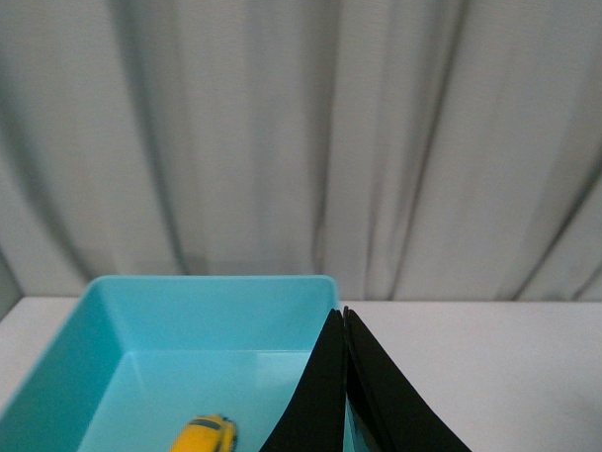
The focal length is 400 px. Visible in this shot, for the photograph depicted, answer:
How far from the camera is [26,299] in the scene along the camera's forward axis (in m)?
0.512

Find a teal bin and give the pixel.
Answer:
(181, 317)

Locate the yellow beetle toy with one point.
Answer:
(203,439)

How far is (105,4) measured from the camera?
31.2 centimetres

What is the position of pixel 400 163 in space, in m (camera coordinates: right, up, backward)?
(0.103, 0.064, -0.406)

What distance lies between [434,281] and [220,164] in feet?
0.977

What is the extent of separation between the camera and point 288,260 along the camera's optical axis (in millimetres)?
470

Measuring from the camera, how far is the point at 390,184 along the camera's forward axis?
418 mm

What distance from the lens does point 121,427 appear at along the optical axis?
1.187 feet

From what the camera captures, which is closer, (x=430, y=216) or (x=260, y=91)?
(x=260, y=91)

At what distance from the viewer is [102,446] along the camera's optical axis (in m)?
0.346

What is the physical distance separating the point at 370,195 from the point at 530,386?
26.4cm

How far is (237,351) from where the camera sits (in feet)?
1.427

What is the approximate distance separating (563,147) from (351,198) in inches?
8.52

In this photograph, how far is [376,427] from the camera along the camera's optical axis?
6.6 centimetres

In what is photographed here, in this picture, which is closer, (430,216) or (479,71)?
(479,71)

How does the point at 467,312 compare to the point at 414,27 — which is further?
the point at 467,312

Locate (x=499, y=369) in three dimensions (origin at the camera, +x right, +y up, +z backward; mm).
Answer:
(218, -157, -429)

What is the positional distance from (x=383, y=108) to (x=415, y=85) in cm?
3.5
